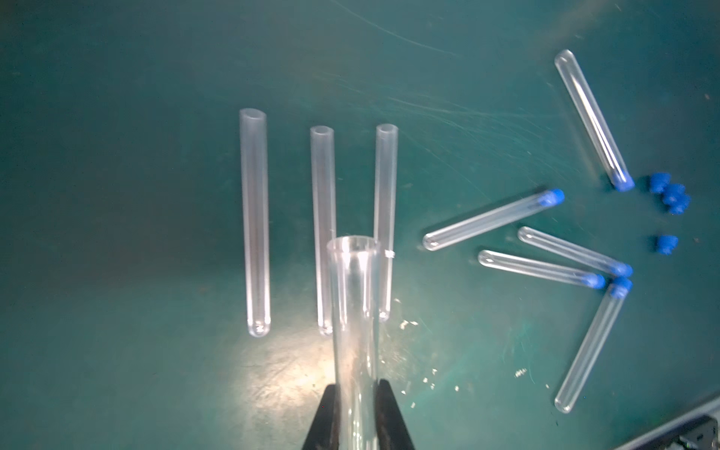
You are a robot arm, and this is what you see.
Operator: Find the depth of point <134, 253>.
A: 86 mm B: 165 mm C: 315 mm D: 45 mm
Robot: B
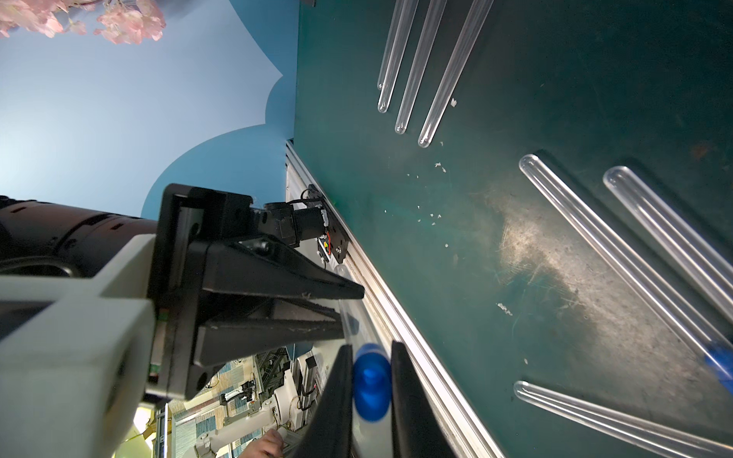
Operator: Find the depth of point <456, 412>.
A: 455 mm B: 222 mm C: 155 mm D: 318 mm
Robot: D
